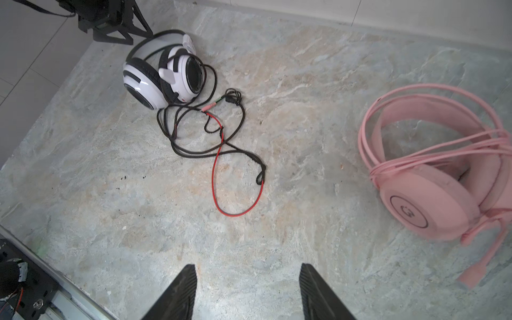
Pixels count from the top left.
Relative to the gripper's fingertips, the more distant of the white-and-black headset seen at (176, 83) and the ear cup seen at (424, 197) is the white-and-black headset.
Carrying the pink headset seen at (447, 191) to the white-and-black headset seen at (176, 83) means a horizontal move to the left in the frame.
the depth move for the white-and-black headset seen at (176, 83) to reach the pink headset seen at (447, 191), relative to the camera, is closer
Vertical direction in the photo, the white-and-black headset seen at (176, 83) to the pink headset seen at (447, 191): down.
